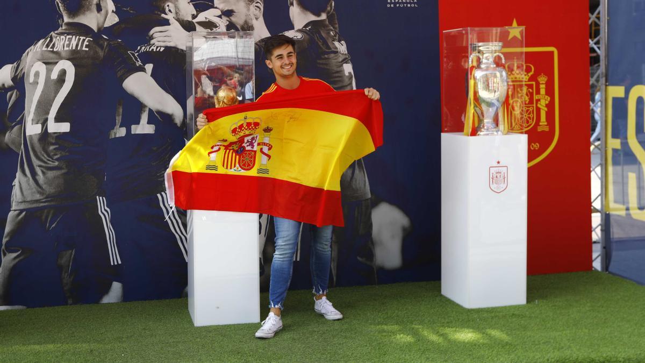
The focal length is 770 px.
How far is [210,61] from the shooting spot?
3787 millimetres

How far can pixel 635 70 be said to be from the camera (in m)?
4.61

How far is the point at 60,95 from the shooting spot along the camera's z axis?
13.7 feet

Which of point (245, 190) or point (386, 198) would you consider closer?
point (245, 190)

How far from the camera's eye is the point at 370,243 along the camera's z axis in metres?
4.68

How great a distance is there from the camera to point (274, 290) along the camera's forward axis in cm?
376

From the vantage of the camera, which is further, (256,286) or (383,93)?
(383,93)

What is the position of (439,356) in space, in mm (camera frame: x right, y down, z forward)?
(502, 747, 3312)

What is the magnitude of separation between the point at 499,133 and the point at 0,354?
2647 mm

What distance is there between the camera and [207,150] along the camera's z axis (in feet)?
12.4

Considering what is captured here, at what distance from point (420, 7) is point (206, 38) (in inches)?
57.1

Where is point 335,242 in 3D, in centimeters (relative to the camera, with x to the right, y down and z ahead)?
(8, 37, 464)

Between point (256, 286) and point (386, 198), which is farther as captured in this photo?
point (386, 198)

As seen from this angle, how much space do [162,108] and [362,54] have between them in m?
1.20

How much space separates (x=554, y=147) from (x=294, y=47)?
1971 mm

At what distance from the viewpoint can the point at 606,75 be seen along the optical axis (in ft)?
16.0

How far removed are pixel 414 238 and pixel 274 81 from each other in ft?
4.20

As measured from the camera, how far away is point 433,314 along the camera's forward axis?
3.98 m

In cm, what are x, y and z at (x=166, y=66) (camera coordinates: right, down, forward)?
(-87, -63, 430)

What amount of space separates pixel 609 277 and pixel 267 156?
232cm

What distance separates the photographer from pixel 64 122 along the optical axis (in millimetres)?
4203
